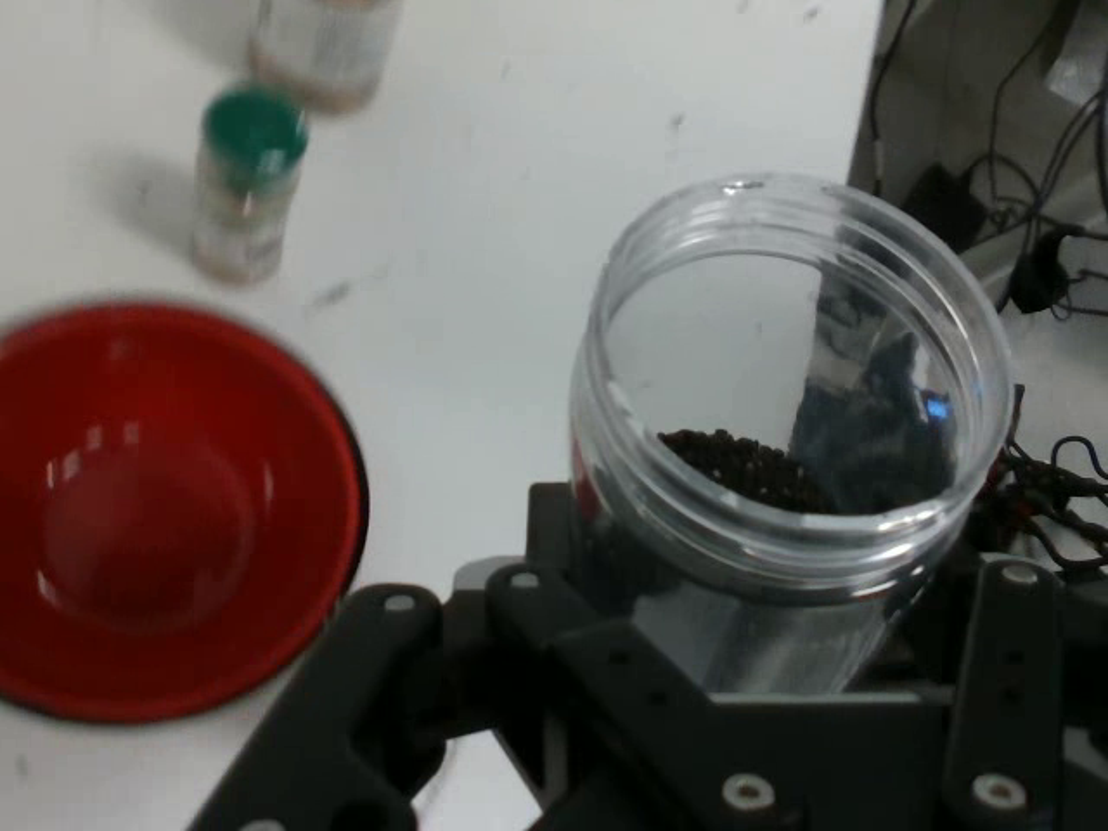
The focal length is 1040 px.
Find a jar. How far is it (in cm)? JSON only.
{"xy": [321, 51], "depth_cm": 44.6}
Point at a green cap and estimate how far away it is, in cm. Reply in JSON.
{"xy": [255, 130], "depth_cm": 37.4}
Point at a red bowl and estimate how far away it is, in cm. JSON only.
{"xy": [186, 494], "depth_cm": 41.8}
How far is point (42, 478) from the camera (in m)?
0.40
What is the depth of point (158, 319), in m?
0.39
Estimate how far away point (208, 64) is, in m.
0.49
